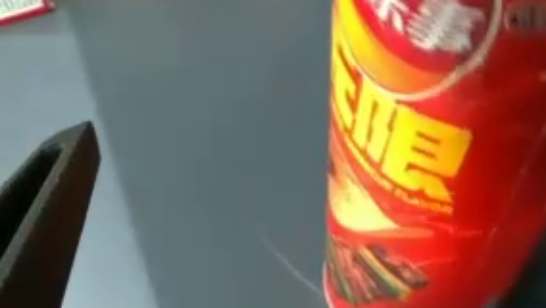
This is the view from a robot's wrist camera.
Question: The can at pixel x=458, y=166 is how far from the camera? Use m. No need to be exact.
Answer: 0.13

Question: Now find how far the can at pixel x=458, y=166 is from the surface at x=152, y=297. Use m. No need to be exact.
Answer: 0.17

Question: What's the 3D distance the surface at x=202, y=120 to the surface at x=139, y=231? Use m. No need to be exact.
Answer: 0.07

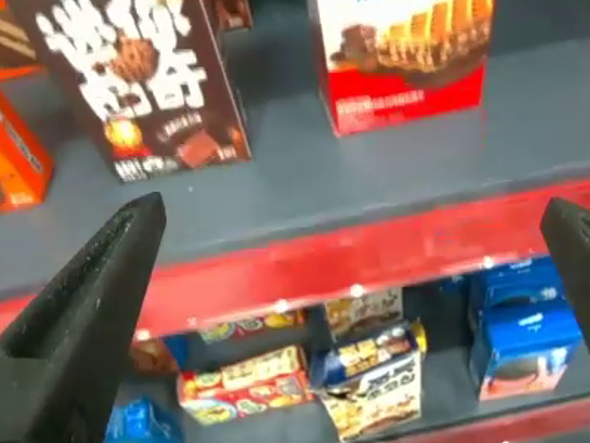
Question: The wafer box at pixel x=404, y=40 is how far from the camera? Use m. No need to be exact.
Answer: 0.27

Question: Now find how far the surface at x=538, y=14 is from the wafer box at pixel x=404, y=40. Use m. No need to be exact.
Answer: 0.18

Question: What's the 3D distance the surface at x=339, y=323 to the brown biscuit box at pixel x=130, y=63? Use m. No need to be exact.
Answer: 0.44

